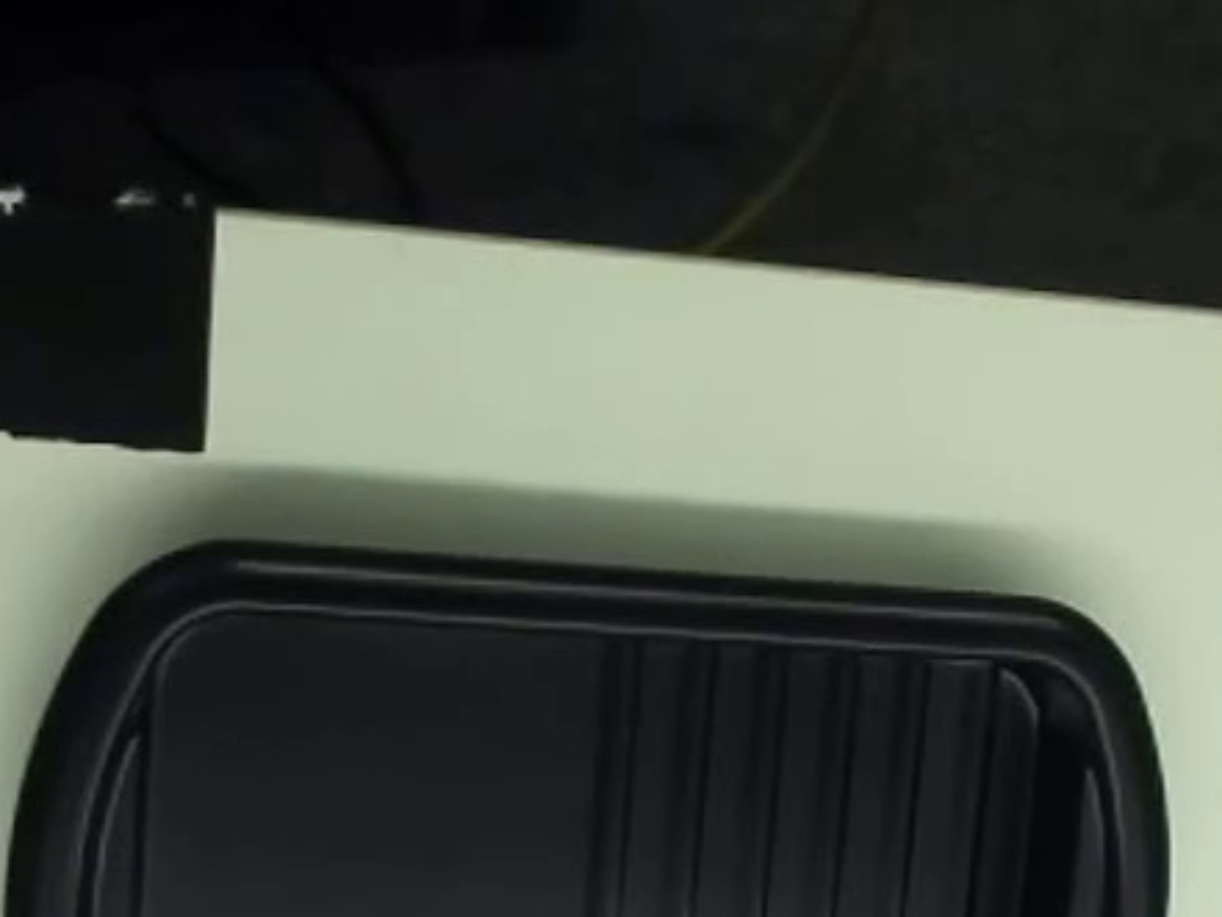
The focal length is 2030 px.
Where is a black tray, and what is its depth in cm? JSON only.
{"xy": [760, 796], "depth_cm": 47.2}
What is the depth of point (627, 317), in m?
0.449
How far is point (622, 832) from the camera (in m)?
0.465
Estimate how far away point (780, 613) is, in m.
0.449
